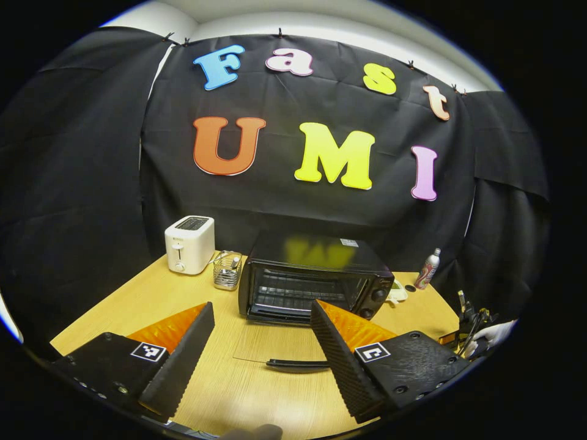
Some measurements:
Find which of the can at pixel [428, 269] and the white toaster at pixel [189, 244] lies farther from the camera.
can
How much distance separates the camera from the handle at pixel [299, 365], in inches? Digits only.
10.6
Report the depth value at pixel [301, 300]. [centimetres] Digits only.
44.6
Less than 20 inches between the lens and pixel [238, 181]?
no
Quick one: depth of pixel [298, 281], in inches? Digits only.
20.7
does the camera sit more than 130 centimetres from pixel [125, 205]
no
